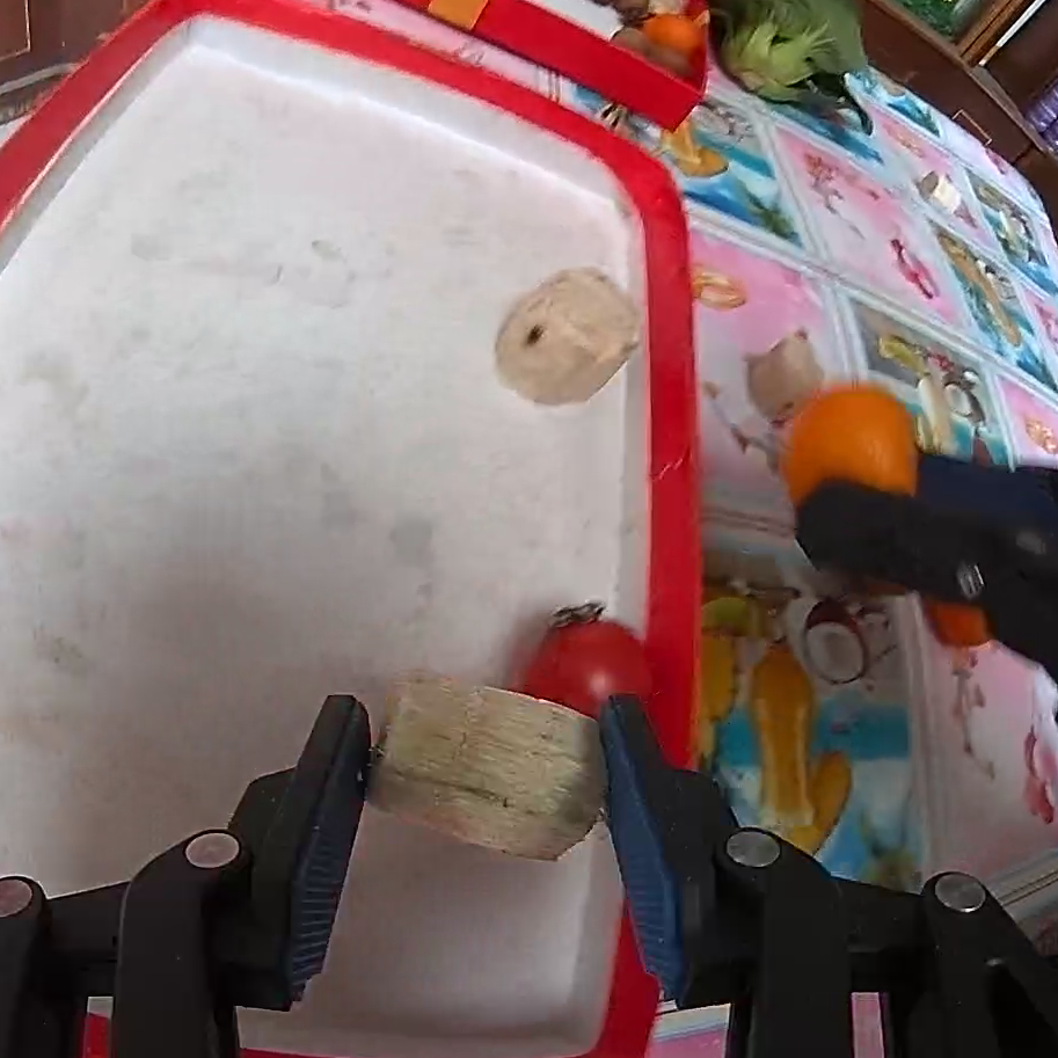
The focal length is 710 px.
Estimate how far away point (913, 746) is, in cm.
21.9
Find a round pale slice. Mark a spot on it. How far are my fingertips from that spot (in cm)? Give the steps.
Where the fingertips would meet: at (479, 714), depth ≈ 13.1 cm
Round pale slice: at (569, 337), depth ≈ 19.1 cm
Ahead = object depth - fingertip depth = 19.1 - 13.1 = 6.0 cm
Right of the fingertips ≈ 2.5 cm
Down from the fingertips ≈ -8.7 cm
Distance = √(ahead² + right² + down²) = √(6.0² + 2.5² + (-8.7)²) = 10.9 cm
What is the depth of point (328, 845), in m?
0.09
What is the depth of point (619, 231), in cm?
26.0
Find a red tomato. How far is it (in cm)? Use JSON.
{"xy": [586, 668], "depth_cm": 15.5}
